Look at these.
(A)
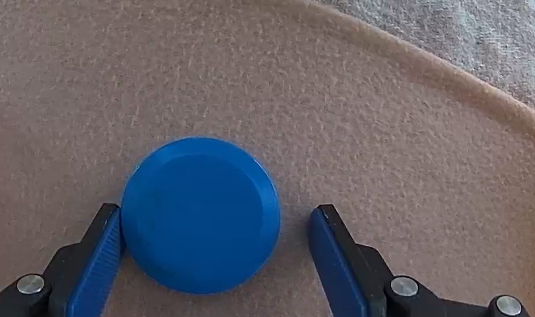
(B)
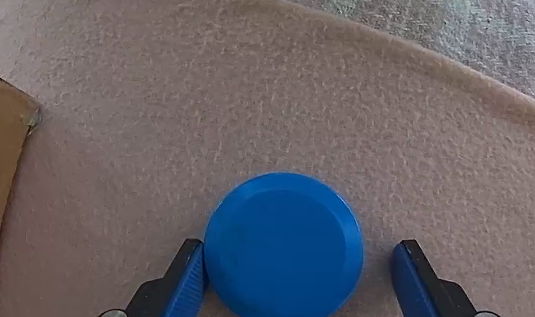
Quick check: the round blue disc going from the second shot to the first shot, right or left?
left

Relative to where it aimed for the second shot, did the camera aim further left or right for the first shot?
right

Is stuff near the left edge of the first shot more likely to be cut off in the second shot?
no

